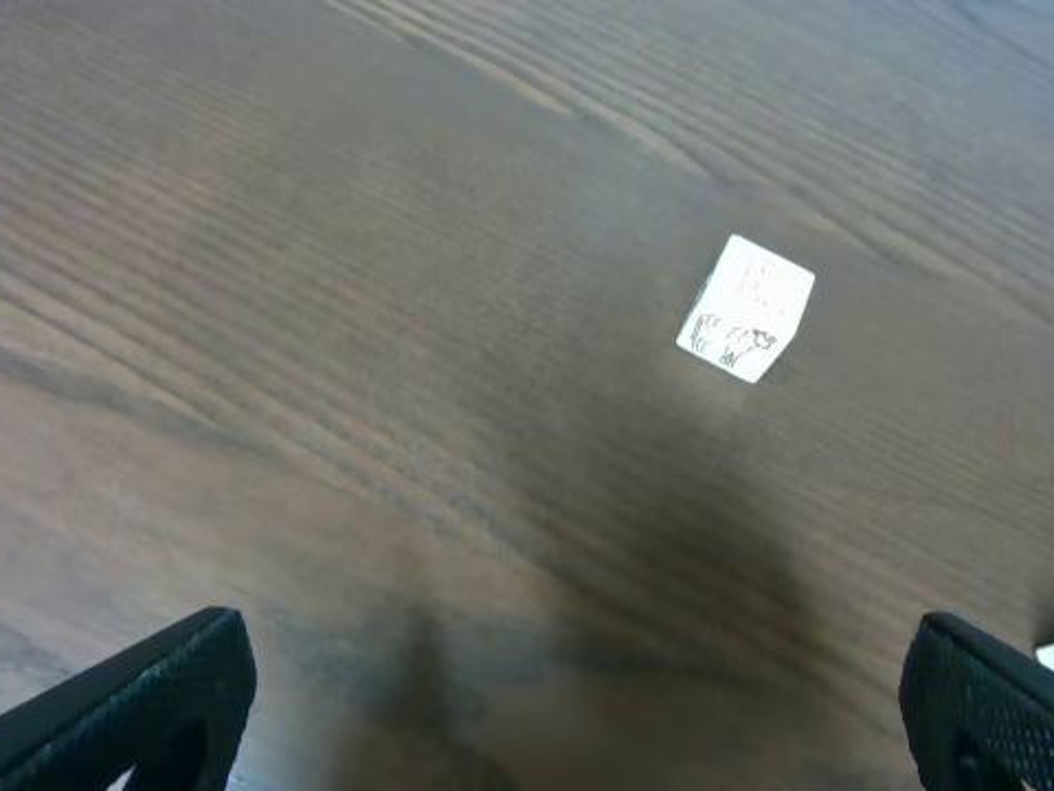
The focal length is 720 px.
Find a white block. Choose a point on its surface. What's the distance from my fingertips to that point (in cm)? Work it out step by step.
Where the fingertips would meet: at (565, 649), depth ≈ 9.5 cm
White block: at (749, 306), depth ≈ 21.8 cm
Forward = object depth − fingertip depth = 21.8 − 9.5 = 12.3 cm
Right of the fingertips ≈ 5.5 cm
Down from the fingertips ≈ -6.1 cm
Distance = √(forward² + right² + down²) = √(12.3² + 5.5² + (-6.1)²) = 14.8 cm
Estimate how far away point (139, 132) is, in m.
0.237
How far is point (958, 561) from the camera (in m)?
0.223
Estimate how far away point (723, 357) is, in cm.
23.4
